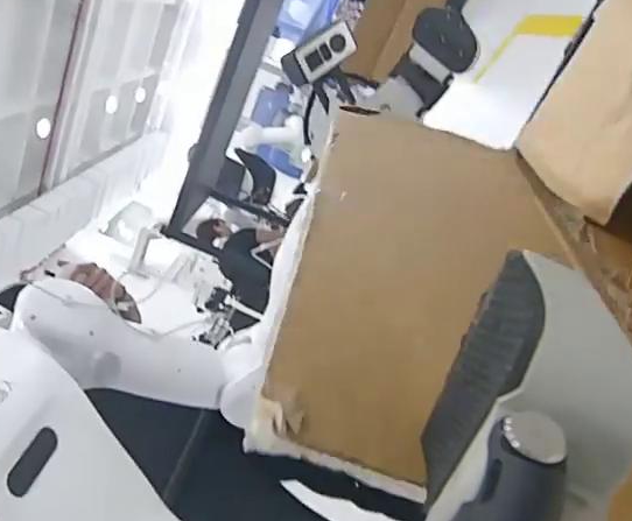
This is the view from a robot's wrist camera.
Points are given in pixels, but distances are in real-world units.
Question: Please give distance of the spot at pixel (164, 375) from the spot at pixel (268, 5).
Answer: ~27.8 in

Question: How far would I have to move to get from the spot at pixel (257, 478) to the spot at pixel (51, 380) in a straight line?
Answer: ~19.6 in

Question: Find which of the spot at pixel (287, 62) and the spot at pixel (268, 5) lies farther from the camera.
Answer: the spot at pixel (268, 5)

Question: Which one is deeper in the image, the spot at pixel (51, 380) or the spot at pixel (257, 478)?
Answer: the spot at pixel (257, 478)

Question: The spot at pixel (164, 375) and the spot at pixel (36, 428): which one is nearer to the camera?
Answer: the spot at pixel (36, 428)

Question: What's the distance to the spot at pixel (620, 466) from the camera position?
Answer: ~3.2 in

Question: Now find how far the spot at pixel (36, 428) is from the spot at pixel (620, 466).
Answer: ~21.3 in

